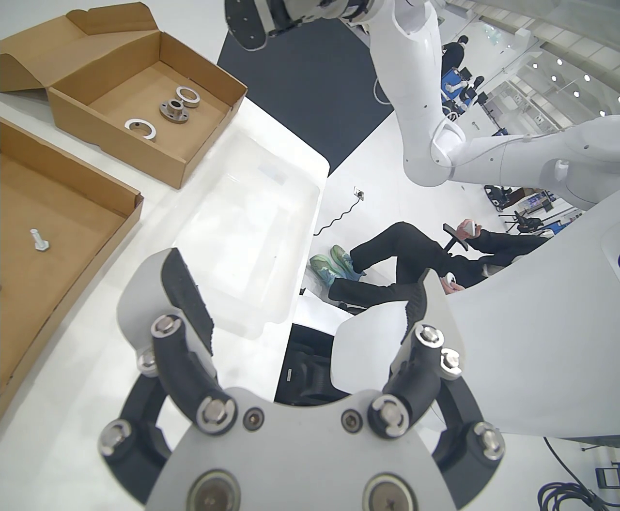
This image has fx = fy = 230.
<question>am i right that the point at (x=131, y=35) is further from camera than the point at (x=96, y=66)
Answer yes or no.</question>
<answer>Yes.</answer>
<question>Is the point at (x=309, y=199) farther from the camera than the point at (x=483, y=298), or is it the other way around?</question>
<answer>The point at (x=309, y=199).</answer>
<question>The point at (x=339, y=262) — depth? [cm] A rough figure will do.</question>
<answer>154cm.</answer>
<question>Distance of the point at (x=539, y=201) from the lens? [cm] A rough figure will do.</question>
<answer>449cm.</answer>
